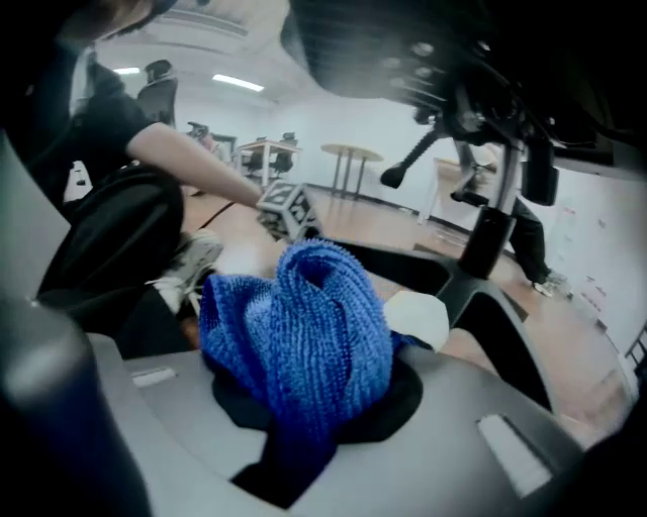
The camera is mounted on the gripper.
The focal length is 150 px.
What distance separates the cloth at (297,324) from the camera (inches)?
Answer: It's roughly 2.4 in from the lens.
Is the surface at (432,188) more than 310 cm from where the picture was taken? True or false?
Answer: false
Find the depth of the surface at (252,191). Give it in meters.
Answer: Somewhere near 0.289 m.
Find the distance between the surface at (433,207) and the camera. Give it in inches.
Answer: Its depth is about 78.5 in.
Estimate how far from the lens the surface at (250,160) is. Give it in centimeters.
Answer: Roughly 308.4 cm.
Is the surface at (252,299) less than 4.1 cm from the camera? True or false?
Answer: false
